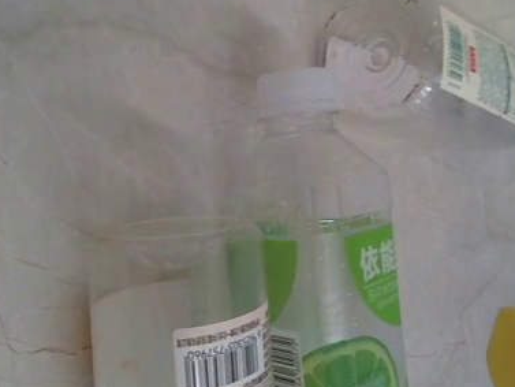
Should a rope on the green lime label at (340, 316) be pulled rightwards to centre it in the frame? no
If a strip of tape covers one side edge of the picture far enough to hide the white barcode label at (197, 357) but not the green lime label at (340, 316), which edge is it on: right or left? left
